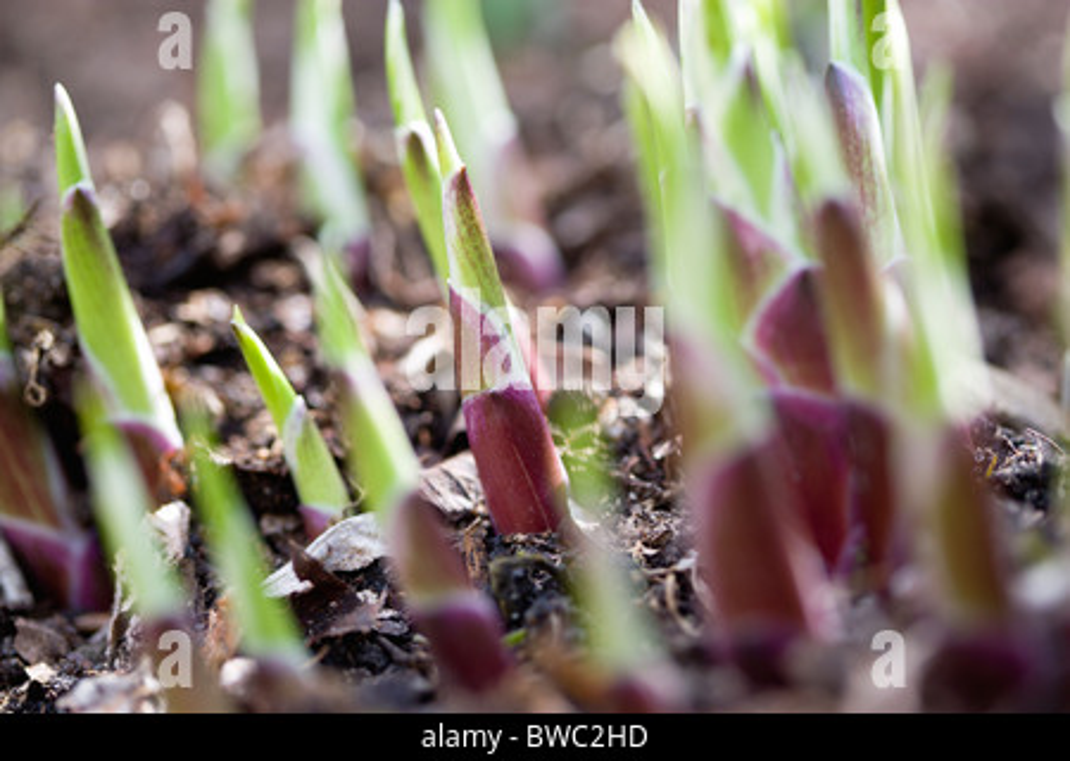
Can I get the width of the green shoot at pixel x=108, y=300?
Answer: 0.010 m
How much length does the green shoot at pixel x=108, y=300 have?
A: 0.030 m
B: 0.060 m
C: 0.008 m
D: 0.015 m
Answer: B: 0.060 m
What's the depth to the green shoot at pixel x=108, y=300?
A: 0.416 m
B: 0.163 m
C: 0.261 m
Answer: C: 0.261 m
